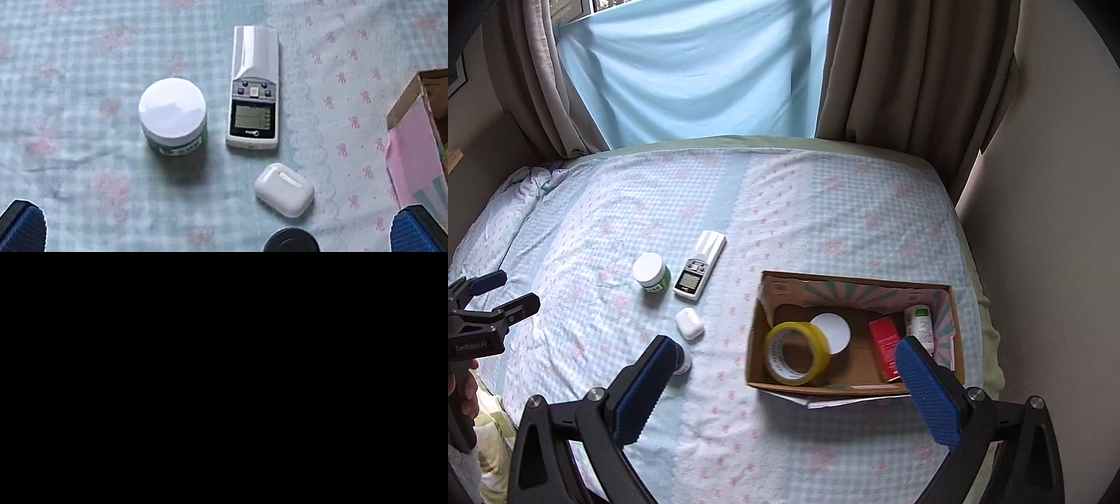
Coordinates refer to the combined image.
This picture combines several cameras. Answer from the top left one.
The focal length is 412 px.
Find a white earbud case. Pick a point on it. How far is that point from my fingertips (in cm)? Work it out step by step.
Where the fingertips would meet: pixel (218, 198), depth ≈ 13.1 cm
White earbud case: pixel (284, 189), depth ≈ 40.3 cm
Forward = object depth - fingertip depth = 40.3 - 13.1 = 27.2 cm
Right of the fingertips ≈ 6.6 cm
Down from the fingertips ≈ 6.5 cm
Distance = sqrt(forward^2 + right^2 + down^2) = sqrt(27.2^2 + 6.6^2 + 6.5^2) = 28.7 cm
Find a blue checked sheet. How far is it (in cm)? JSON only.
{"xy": [20, 82], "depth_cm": 47.4}
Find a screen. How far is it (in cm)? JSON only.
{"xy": [253, 118], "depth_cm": 44.9}
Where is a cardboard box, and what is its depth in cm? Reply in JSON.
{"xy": [421, 142], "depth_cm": 36.9}
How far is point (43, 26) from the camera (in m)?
0.519
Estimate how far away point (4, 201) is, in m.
0.397
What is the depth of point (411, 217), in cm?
9.6
